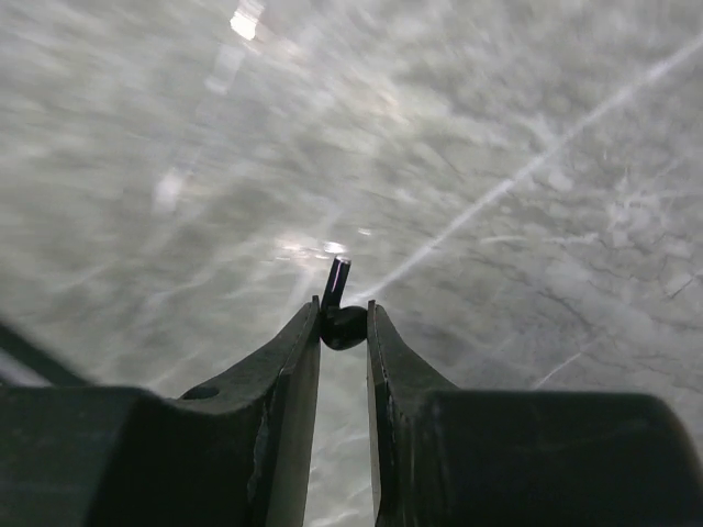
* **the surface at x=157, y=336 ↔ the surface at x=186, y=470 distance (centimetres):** 21
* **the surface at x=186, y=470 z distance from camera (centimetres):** 3
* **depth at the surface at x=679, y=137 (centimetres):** 16
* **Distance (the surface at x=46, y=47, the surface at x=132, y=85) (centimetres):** 5
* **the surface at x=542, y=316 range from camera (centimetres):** 18
